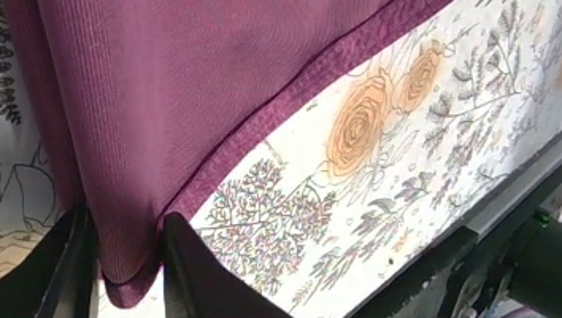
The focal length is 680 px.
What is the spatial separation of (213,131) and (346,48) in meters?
0.055

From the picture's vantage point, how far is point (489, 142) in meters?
0.394

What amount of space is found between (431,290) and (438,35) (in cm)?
18.3

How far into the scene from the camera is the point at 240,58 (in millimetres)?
170

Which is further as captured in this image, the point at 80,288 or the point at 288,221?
the point at 288,221

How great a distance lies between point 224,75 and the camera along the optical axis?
16.7 centimetres

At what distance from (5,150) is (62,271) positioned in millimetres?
36

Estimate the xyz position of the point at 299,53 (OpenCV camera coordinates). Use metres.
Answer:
(0.004, -0.029, 0.192)

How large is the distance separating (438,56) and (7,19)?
0.669 ft

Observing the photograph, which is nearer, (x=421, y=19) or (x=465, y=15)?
(x=421, y=19)

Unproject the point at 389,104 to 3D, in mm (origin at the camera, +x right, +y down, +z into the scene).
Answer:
(38, -20, 265)

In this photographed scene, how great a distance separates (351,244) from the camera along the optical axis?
0.964ft

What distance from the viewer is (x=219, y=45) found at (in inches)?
6.34

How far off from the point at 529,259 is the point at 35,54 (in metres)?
0.441

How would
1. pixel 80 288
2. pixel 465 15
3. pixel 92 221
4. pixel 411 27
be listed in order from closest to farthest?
pixel 80 288 → pixel 92 221 → pixel 411 27 → pixel 465 15

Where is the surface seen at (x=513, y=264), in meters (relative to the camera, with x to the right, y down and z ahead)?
(0.149, 0.069, 0.495)

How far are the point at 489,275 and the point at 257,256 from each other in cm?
28.6

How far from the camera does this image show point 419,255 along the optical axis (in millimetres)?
403

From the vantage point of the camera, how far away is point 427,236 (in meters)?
0.379

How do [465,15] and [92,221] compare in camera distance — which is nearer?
[92,221]

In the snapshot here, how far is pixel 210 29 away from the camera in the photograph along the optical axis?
15.6cm

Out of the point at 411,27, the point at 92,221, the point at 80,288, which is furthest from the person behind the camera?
the point at 411,27

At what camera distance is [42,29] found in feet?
0.384
